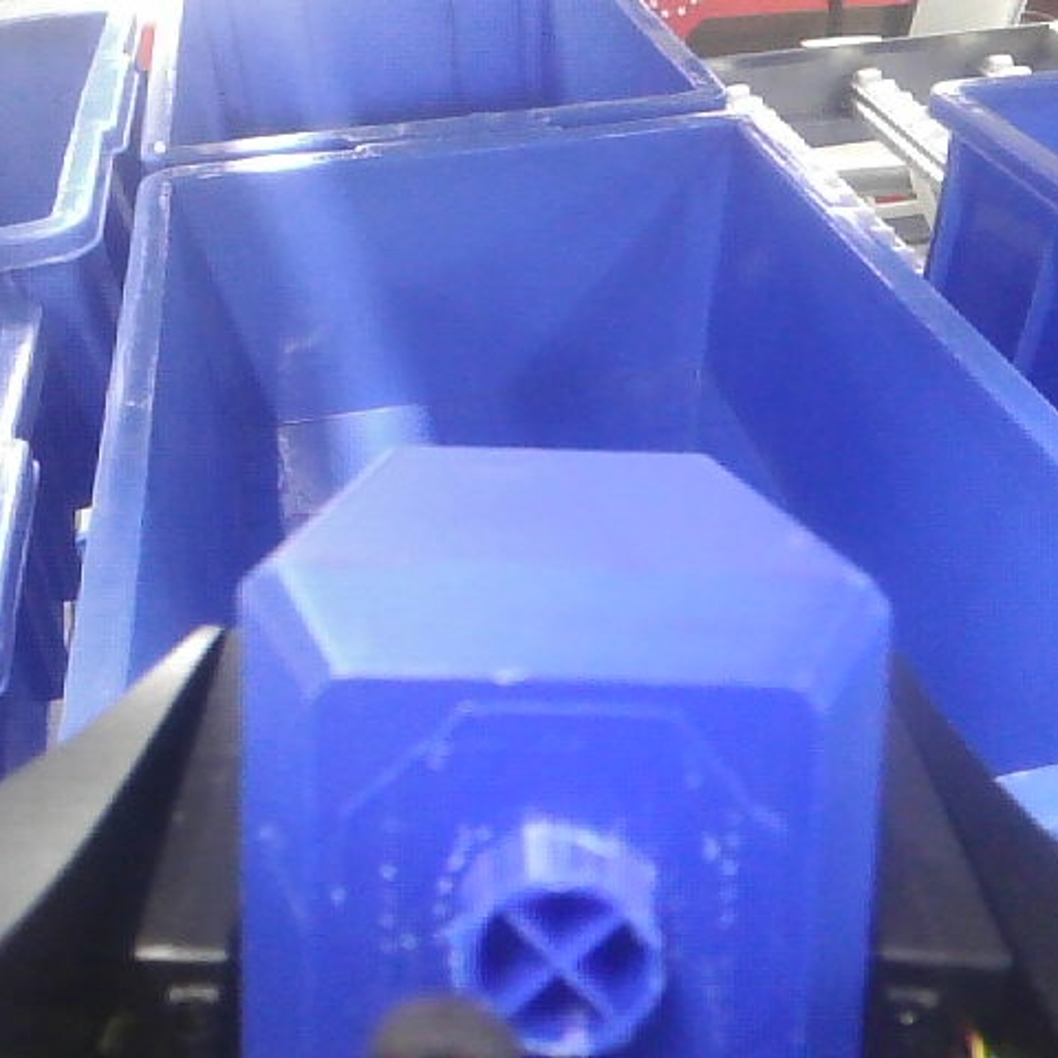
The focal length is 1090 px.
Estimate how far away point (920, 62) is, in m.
1.128
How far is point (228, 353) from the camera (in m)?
0.629
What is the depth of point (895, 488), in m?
0.500
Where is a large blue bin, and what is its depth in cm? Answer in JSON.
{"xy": [250, 76], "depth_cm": 101.8}
